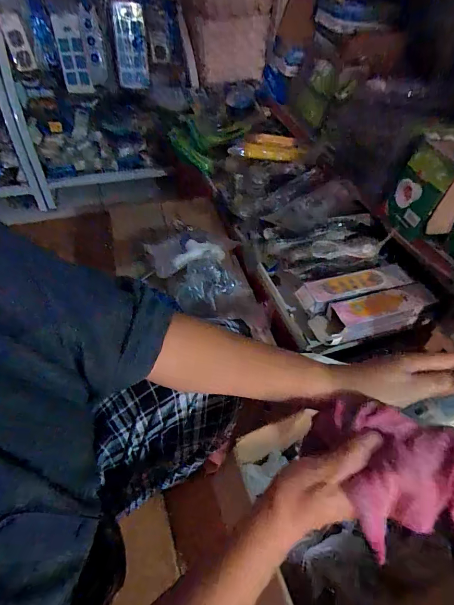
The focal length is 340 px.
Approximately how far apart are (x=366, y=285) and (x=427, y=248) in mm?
134

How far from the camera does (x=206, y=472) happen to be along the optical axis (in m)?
0.683

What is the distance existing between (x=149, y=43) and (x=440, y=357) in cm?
127.2

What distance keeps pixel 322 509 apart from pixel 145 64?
1.345 m

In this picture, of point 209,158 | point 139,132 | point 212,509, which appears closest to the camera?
point 212,509

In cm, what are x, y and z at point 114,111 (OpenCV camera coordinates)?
(-37.4, -63.6, 115.9)

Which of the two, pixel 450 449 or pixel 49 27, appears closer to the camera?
pixel 450 449

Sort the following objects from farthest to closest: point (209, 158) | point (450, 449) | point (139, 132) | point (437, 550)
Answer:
point (139, 132)
point (209, 158)
point (437, 550)
point (450, 449)

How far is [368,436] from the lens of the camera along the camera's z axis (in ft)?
0.886

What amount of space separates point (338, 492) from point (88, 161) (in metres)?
1.316

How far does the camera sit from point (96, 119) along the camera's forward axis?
1172mm

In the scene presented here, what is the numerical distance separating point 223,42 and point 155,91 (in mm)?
293

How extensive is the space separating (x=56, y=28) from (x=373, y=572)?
5.031 ft

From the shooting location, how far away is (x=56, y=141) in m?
1.207

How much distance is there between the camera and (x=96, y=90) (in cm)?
111.8

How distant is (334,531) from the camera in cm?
57.5

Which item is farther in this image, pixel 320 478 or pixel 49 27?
pixel 49 27

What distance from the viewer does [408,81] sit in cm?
66.3

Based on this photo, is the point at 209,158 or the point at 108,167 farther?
the point at 108,167

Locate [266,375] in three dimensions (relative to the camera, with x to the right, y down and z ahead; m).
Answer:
(0.040, 0.073, 0.338)

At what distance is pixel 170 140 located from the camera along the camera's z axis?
1.092m

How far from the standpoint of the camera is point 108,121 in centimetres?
118.4

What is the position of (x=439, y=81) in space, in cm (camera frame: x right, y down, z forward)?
(39.1, -40.7, 63.7)
